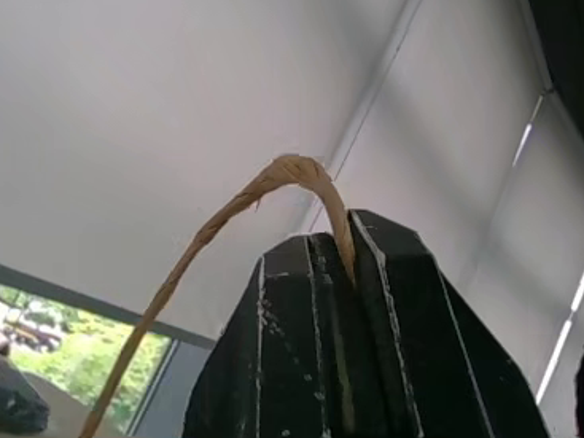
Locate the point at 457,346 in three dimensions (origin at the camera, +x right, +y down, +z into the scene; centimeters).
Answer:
(1.7, 1.3, 6.5)

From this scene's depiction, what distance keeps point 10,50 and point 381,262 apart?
37.27 inches

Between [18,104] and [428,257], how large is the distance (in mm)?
960

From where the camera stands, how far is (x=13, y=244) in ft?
3.199

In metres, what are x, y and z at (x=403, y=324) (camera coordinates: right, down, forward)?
(0.012, 0.011, 0.066)

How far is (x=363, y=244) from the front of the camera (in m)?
0.080

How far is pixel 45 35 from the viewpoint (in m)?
0.930

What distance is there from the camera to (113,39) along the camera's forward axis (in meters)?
1.033

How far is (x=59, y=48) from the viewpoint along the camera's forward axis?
37.62 inches

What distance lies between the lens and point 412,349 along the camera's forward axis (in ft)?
0.210

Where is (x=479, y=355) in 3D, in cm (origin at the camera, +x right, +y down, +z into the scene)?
(1.9, 1.4, 6.5)

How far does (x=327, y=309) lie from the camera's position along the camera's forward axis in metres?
0.072

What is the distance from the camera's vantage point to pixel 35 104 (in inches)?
37.19

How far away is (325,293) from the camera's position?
7.4 cm
